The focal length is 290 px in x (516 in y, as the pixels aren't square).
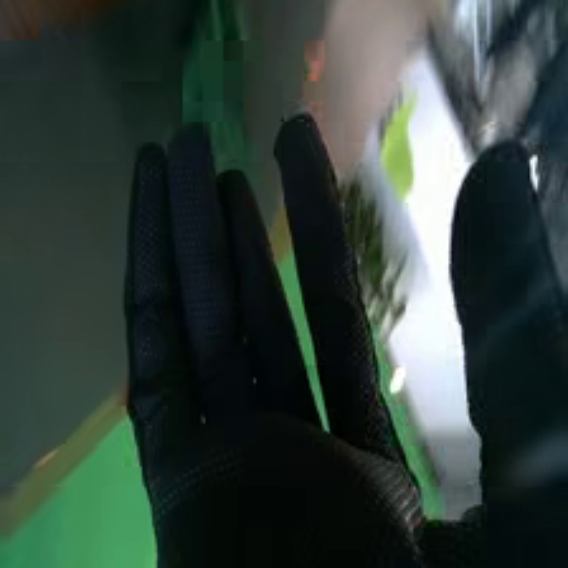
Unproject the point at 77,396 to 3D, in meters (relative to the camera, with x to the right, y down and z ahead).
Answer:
(-0.213, 0.066, 0.289)

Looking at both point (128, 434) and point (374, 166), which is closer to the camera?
point (128, 434)

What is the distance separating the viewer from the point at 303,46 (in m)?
0.216

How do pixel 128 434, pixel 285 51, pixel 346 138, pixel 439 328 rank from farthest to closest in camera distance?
1. pixel 439 328
2. pixel 128 434
3. pixel 346 138
4. pixel 285 51

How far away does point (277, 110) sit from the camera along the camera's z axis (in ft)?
0.801

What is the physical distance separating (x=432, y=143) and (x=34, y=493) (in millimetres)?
3711

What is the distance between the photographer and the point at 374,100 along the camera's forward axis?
1.313 feet

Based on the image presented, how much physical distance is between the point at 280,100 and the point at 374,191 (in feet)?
10.273

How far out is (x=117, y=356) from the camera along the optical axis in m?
0.299

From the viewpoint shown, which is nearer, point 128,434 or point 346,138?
point 346,138

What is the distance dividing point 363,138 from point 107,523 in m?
1.279

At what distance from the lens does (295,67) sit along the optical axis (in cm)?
22.3

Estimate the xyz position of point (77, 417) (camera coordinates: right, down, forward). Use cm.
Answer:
(-23.3, 8.5, 31.6)

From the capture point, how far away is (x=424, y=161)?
3.225 metres

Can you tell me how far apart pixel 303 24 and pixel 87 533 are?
4.552 feet

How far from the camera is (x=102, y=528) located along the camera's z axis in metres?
1.139

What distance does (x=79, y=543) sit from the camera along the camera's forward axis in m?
1.112

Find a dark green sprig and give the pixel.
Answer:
(379, 247)
